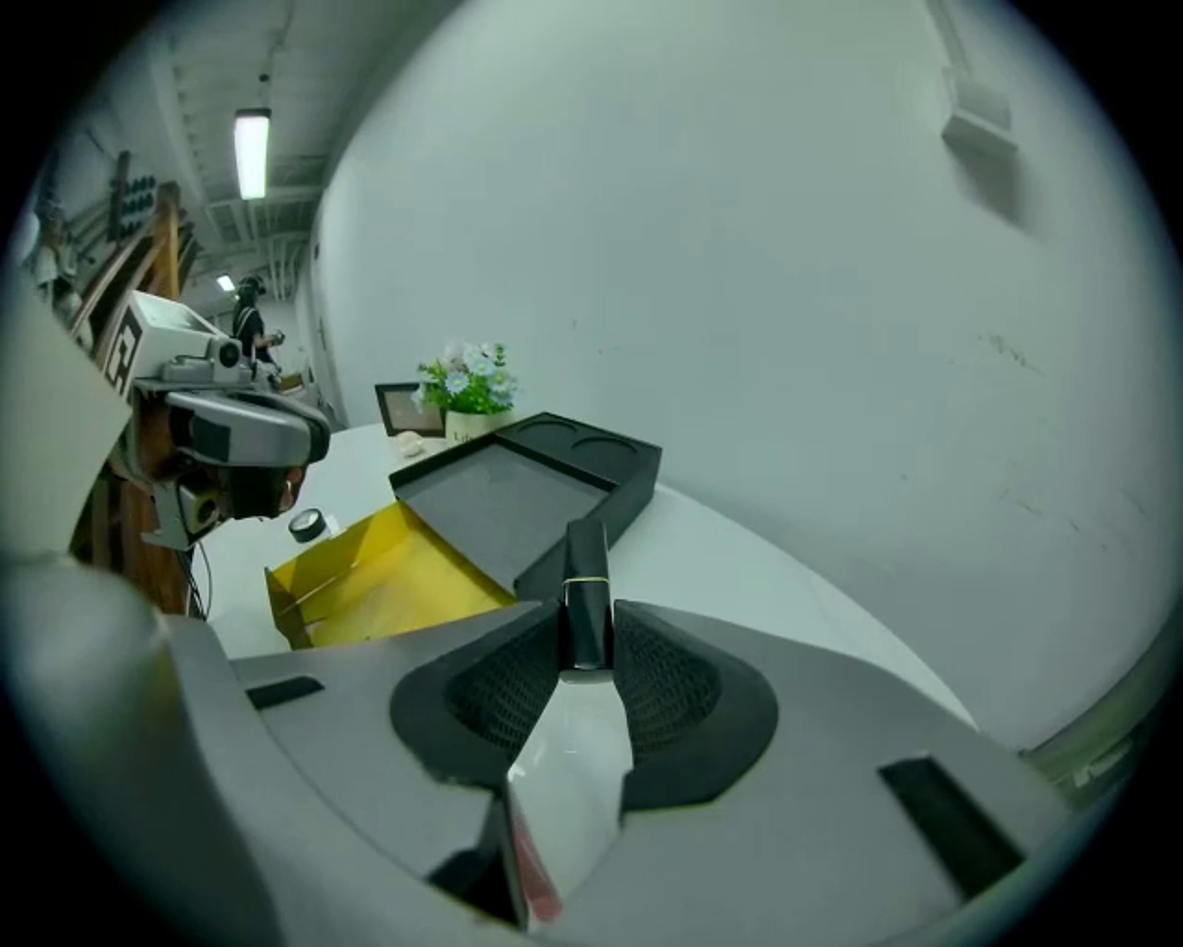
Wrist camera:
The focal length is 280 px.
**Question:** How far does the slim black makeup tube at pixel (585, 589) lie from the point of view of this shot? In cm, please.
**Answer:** Around 12.0 centimetres.

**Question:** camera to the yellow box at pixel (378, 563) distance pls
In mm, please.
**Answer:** Maybe 246 millimetres.

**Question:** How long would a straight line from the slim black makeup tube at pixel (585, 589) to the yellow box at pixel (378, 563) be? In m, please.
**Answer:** It's about 0.259 metres.

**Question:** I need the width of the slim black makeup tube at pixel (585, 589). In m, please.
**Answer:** Best guess: 0.021 metres.

